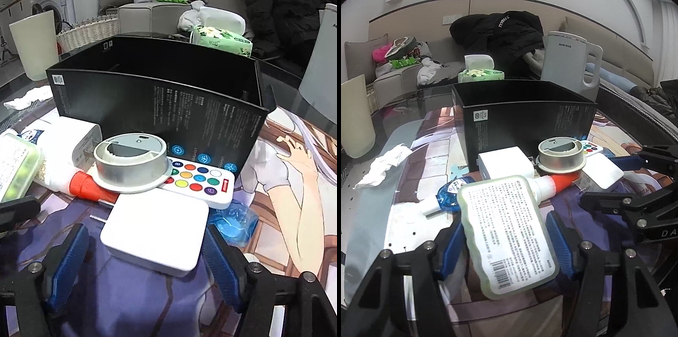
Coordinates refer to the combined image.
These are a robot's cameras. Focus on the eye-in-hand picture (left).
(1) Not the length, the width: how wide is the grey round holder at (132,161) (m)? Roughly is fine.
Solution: ~0.05 m.
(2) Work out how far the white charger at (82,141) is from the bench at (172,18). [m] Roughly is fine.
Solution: ~1.00 m.
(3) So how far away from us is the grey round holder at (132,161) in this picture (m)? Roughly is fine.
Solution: ~0.12 m.
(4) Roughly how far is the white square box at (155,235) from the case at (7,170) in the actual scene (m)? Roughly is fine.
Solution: ~0.11 m.
